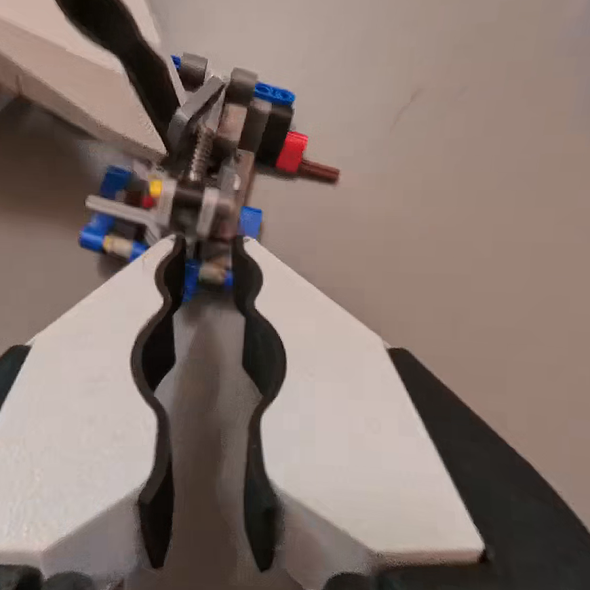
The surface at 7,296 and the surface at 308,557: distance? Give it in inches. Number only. 6.7
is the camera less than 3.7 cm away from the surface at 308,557 no
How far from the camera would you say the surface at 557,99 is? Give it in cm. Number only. 21.5
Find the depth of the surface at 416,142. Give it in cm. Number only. 21.0
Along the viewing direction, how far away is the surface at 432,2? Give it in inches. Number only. 8.4
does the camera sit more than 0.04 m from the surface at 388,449 yes
